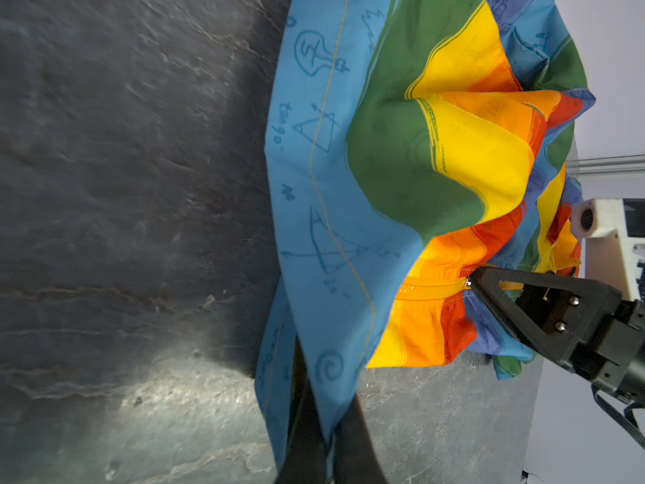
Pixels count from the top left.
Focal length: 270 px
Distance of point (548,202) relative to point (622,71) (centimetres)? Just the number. 45.1
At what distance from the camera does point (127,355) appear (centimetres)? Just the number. 10.2
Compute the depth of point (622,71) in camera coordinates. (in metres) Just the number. 0.502
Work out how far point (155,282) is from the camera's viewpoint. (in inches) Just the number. 4.2
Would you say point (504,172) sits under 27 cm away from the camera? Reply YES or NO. YES
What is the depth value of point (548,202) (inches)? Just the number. 11.8
